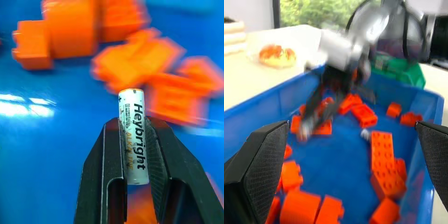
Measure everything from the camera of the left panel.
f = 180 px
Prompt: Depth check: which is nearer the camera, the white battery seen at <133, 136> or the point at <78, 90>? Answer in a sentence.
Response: The white battery seen at <133, 136> and the point at <78, 90> differ in depth, and the closer of them is the white battery seen at <133, 136>.

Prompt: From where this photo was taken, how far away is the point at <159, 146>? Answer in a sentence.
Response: From the lens, the point at <159, 146> is about 7.0 centimetres away.

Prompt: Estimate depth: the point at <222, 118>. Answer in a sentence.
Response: Relative to the camera, the point at <222, 118> sits at a depth of 13.8 centimetres.

